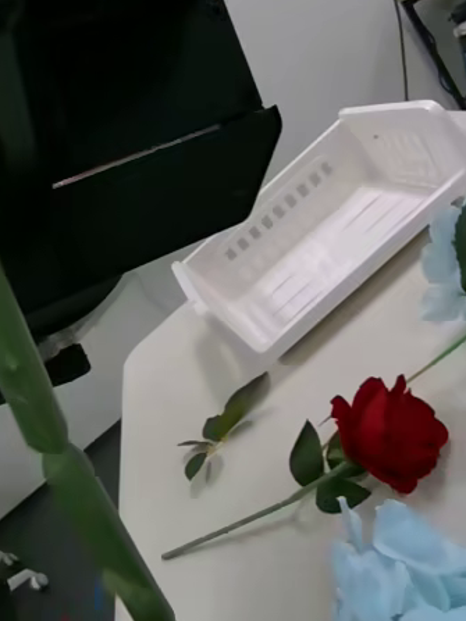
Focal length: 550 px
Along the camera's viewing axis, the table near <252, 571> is 45.4 centimetres out.
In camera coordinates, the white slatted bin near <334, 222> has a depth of 83.8 centimetres.
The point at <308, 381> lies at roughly 60.2 centimetres from the camera.
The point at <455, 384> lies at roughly 45.6 centimetres from the camera.
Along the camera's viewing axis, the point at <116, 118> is 10.8 centimetres out.
